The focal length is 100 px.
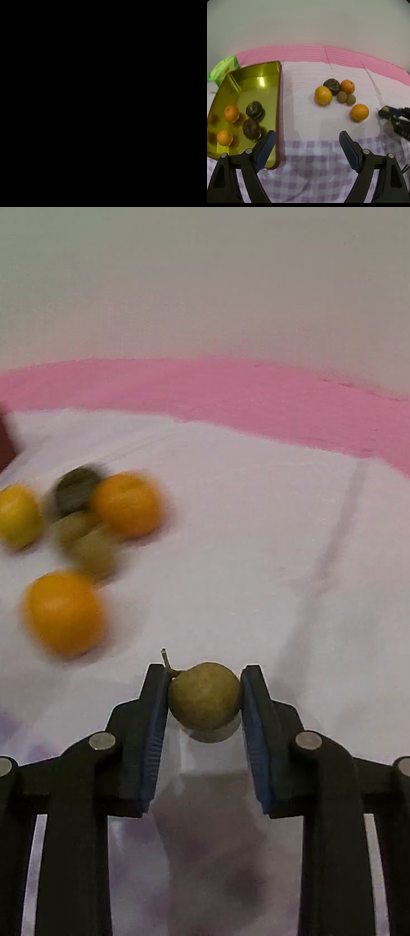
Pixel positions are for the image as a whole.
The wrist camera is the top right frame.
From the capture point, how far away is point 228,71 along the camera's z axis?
0.234 m

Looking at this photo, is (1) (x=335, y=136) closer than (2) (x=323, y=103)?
Yes

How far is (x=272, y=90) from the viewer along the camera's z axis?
0.226 meters

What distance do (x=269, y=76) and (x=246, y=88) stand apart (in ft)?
0.253

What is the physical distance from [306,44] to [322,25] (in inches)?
4.55

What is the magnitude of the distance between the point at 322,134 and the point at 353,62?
0.311 metres

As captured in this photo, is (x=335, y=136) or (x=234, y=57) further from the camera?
(x=234, y=57)

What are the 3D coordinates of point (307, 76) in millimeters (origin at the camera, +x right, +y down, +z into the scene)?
(-3, -72, 264)

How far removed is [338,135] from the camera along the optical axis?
0.171m

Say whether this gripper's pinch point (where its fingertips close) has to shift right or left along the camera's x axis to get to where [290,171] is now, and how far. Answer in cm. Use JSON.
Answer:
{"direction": "left", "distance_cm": 2.8}

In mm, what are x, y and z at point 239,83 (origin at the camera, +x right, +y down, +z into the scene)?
(-213, -57, 238)

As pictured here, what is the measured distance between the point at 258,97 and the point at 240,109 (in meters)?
0.055

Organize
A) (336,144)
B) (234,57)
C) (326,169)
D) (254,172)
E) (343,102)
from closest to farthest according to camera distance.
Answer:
(254,172)
(326,169)
(336,144)
(343,102)
(234,57)

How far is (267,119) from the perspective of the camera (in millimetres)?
184

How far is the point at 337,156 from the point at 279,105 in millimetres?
138

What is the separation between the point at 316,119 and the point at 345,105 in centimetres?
7.8

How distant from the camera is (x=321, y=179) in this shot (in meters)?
0.122

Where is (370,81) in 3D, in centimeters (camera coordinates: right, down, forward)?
(21.1, -7.1, 27.2)

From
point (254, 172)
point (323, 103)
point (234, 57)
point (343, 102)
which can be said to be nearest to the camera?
point (254, 172)

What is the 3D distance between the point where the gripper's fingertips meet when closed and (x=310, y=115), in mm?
67

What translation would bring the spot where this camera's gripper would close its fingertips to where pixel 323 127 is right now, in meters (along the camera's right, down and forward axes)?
(0.031, 0.011, 0.051)

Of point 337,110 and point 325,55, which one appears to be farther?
point 325,55

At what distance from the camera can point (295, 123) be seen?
183 millimetres

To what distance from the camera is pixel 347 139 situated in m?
0.087

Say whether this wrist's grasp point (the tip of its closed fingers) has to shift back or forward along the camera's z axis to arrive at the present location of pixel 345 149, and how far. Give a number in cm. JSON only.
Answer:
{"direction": "back", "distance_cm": 4.3}

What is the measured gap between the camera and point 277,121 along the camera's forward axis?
134 mm

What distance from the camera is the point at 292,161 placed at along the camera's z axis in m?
0.140
